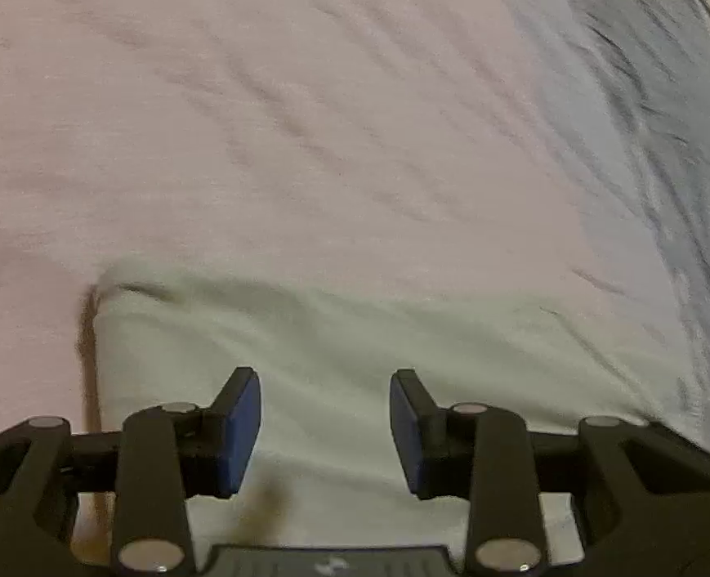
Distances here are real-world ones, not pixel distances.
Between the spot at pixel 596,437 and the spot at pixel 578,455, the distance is 0.4 centimetres.
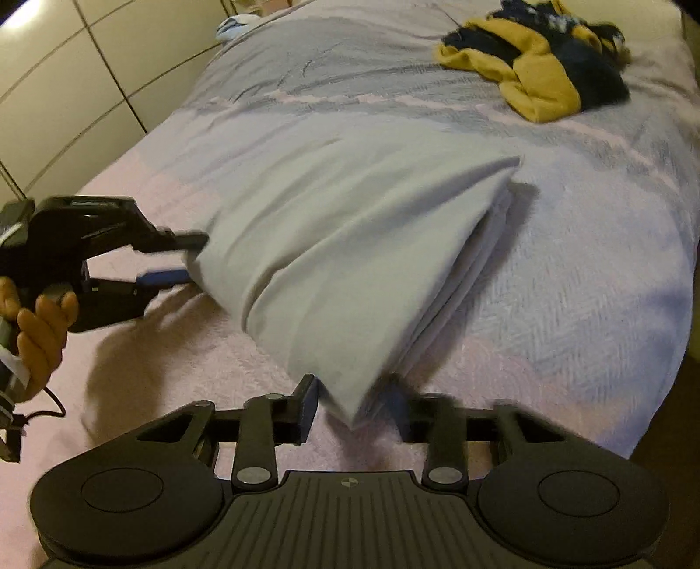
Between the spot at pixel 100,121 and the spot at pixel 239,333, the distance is 195.0 centimetres.
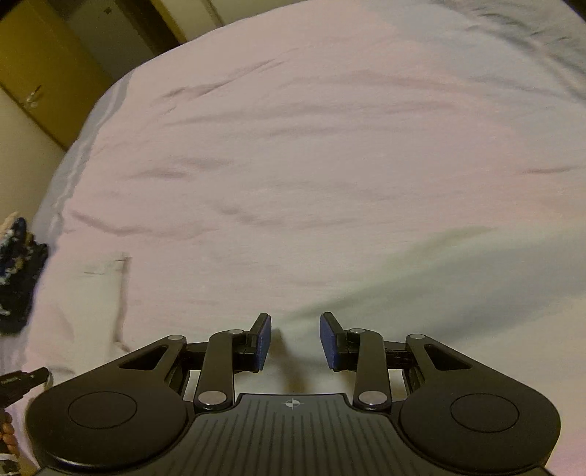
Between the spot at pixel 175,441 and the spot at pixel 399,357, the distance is 7.3 centimetres.
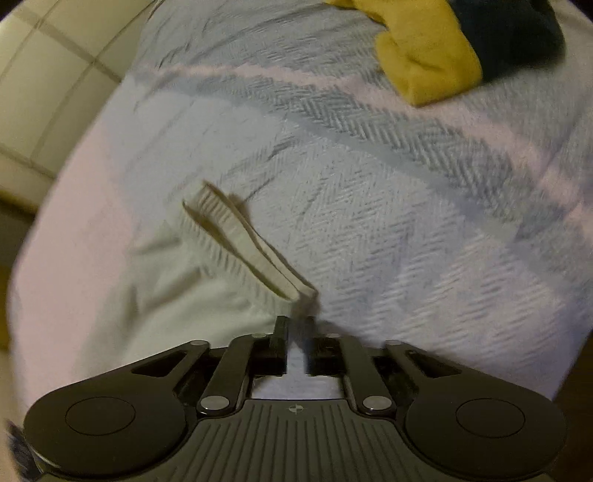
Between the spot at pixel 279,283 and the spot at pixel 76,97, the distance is 203.8 centimetres.
